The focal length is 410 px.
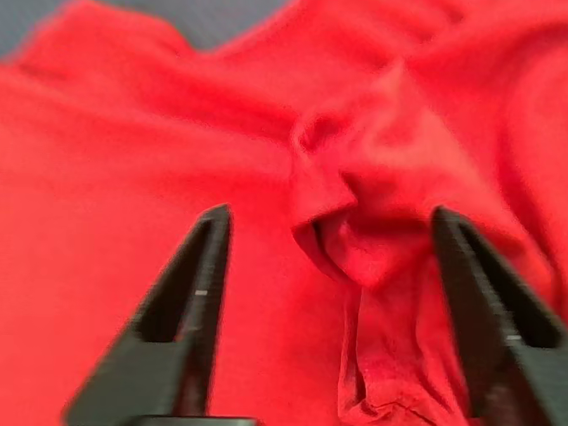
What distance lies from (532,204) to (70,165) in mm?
240

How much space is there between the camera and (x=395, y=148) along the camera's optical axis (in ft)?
0.492

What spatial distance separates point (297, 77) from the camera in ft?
0.677

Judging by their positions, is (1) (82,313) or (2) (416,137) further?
(1) (82,313)

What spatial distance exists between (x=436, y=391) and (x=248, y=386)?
0.260 feet

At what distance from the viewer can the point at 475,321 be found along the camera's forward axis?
77 mm

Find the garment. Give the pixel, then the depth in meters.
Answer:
(81, 243), 0.225 meters

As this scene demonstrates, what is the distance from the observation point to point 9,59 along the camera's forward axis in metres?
0.276

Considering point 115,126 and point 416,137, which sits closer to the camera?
point 416,137

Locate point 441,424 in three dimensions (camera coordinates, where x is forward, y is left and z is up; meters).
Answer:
(0.139, -0.056, -0.075)

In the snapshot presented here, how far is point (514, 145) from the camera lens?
0.159 metres

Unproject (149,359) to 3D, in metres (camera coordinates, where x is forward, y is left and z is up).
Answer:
(0.062, 0.021, -0.022)

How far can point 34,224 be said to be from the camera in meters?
0.236

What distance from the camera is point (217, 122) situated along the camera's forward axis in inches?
8.79

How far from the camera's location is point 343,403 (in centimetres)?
15.0

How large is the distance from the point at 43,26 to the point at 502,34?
10.56 inches

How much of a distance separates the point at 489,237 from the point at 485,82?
7.3cm

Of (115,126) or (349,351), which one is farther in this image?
(115,126)
